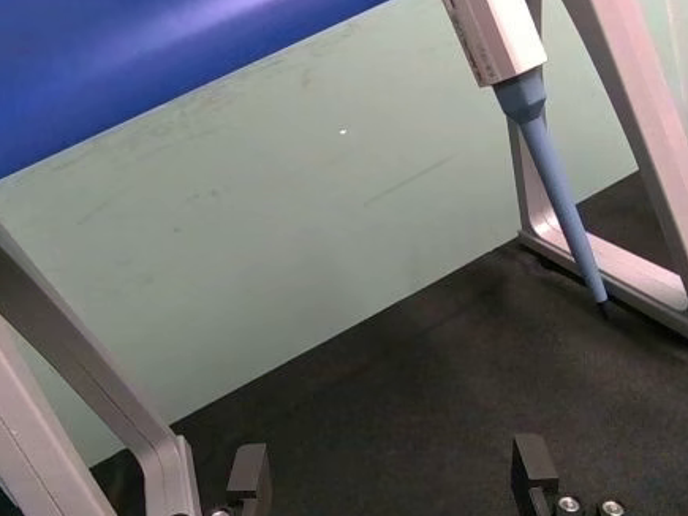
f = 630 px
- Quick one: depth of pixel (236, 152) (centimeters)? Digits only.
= 66.0
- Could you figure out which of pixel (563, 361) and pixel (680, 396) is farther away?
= pixel (563, 361)
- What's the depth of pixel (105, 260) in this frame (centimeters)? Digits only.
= 66.0
